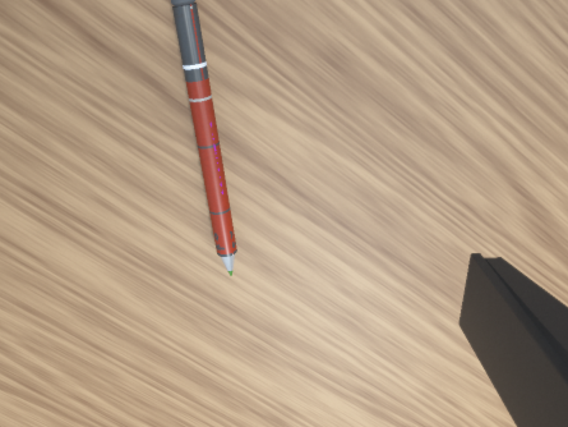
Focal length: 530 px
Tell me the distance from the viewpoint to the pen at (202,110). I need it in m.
0.16

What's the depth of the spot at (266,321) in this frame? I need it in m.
0.21

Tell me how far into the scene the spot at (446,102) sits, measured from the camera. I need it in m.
0.18

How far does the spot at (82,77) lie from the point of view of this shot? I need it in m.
0.16

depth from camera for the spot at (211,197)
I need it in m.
0.18

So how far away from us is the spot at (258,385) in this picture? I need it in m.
0.22

